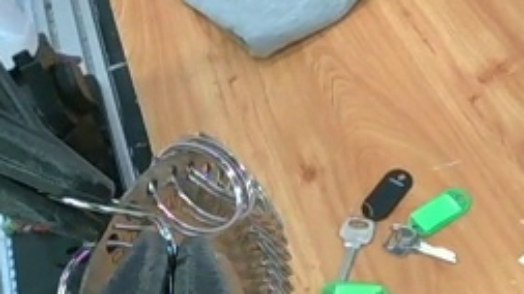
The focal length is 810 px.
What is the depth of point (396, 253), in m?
0.572
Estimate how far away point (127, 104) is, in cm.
74.3
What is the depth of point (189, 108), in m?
0.718
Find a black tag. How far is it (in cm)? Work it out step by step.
Location: (386, 193)
Opposite edges: (368, 218), (405, 172)
Apparent size = √((405 − 368)² + (218 − 172)²) = 59 px
Actual size ≈ 4.5 cm
Distance from the camera = focal length × actual size / apparent size = 810 × 4.5 / 59 = 61.8 cm
